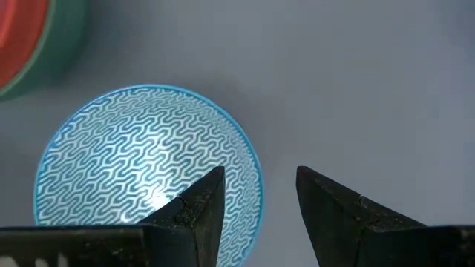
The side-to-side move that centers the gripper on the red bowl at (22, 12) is 11.1 centimetres to the left.
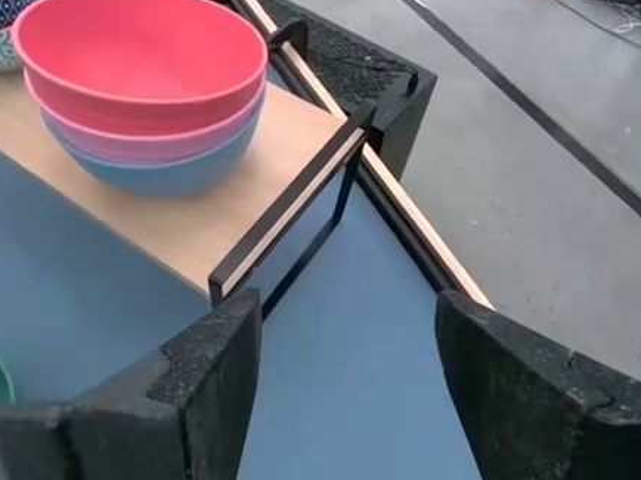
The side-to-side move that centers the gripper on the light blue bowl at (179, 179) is 9.4 centimetres to the left.
